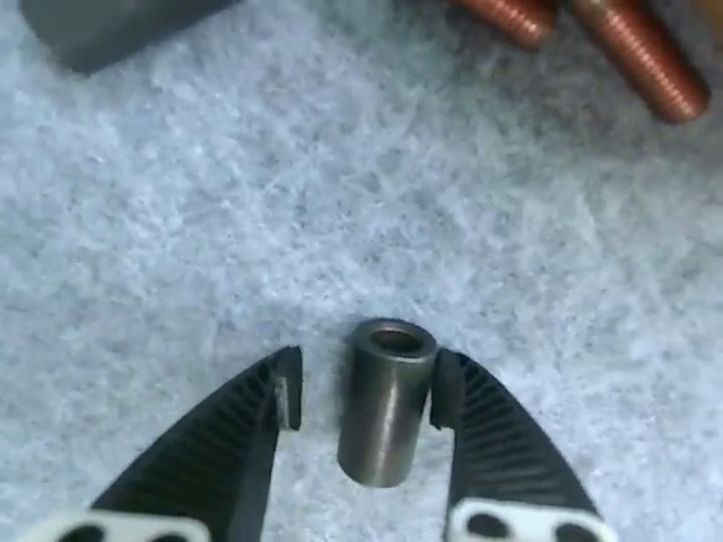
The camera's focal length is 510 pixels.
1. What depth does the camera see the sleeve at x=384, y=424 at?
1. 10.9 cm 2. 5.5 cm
1
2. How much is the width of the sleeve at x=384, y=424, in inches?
0.7 in
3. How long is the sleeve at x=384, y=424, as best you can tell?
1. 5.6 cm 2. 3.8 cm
2
